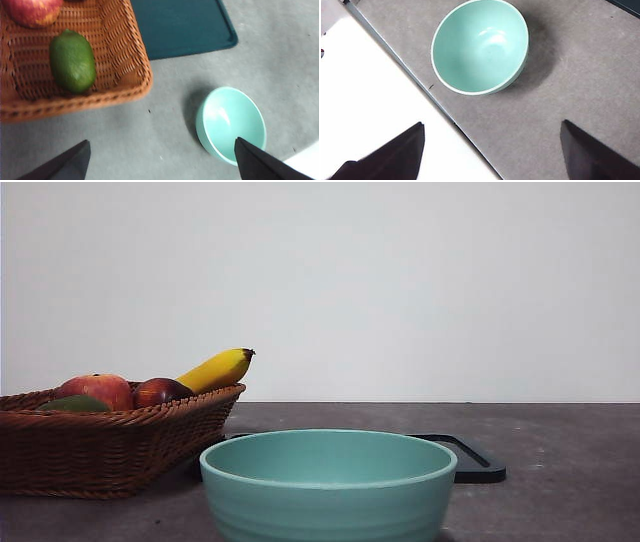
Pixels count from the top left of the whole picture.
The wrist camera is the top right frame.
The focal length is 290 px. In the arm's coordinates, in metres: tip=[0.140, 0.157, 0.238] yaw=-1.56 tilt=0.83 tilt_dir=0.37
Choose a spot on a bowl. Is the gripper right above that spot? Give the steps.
Bowl: pixel (479, 46)
Where the gripper would land: (562, 162)
Gap right in the picture ≈ -0.094 m
Gap up in the picture ≈ 0.145 m
Picture right, in the arm's axes = (cos(yaw), sin(yaw)) = (cos(-1.56), sin(-1.56)) = (0.011, -1.000)
Picture up, in the arm's axes = (-sin(yaw), cos(yaw)) = (1.000, 0.011)
Move = gap right · picture right + gap up · picture up = -0.094 · (0.011, -1.000) + 0.145 · (1.000, 0.011) = (0.144, 0.096) m
Target = tip + move = (0.140, 0.157) + (0.144, 0.096) = (0.284, 0.253) m
Length of the move = √(0.144² + 0.096²) = 0.173 m
Lined up (within 0.02 m)? 0.173 ≥ 0.02, so no
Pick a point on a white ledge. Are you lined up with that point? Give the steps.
White ledge: pixel (365, 101)
Where the gripper would land: (562, 162)
Gap right in the picture ≈ -0.275 m
Gap up in the picture ≈ 0.086 m
Picture right, in the arm's axes = (cos(yaw), sin(yaw)) = (cos(-1.56), sin(-1.56)) = (0.011, -1.000)
Picture up, in the arm's axes = (-sin(yaw), cos(yaw)) = (1.000, 0.011)
Move = gap right · picture right + gap up · picture up = -0.275 · (0.011, -1.000) + 0.086 · (1.000, 0.011) = (0.083, 0.276) m
Target = tip + move = (0.140, 0.157) + (0.083, 0.276) = (0.223, 0.433) m
Length of the move = √(0.083² + 0.276²) = 0.288 m
Lined up (within 0.02 m)? 0.288 ≥ 0.02, so no
